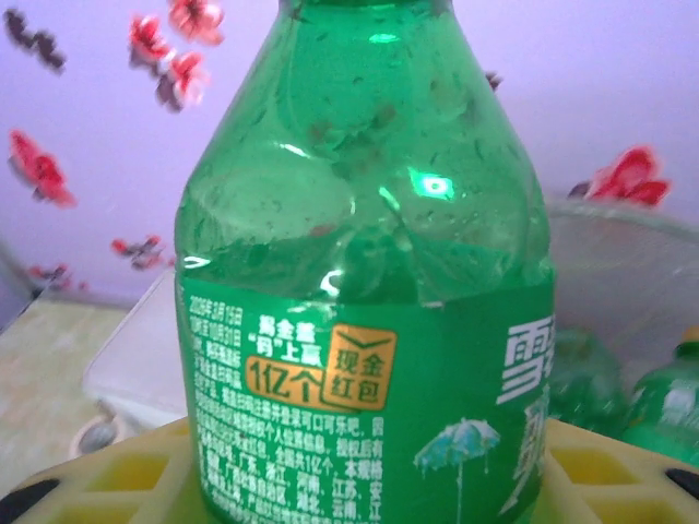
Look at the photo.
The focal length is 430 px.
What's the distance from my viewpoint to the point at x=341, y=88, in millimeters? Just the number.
65
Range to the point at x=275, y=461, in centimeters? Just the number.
5.4
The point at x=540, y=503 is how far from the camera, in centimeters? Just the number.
6.3
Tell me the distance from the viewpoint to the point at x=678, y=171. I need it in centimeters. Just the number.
38.3
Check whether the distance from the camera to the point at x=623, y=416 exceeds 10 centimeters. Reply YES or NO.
YES.
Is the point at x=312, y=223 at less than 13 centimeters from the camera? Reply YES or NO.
YES.
